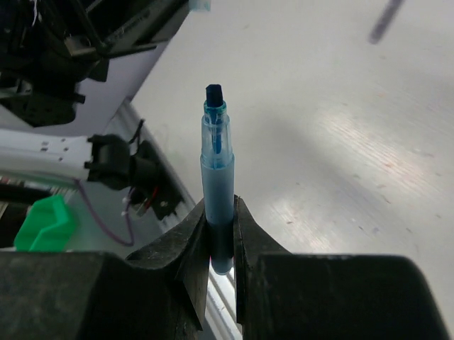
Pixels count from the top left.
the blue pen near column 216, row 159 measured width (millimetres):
11
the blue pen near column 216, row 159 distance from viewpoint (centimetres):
9.4
